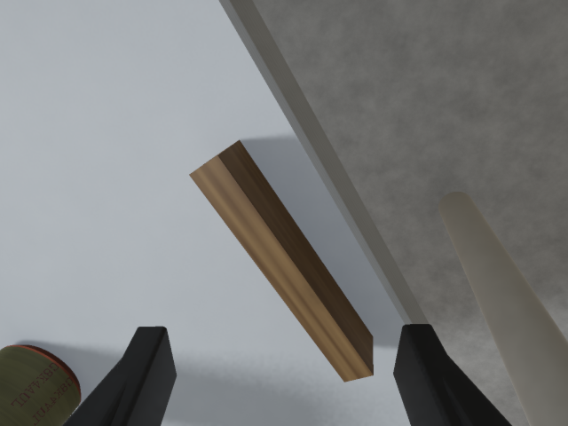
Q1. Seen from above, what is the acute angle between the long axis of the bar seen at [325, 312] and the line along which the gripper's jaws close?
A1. 56 deg

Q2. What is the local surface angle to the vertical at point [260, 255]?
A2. 90 deg

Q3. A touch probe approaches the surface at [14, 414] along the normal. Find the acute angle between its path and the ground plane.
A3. 0 deg

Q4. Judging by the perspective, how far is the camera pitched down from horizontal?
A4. 61 deg

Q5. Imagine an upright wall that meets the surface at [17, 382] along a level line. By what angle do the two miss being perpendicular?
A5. 90 deg

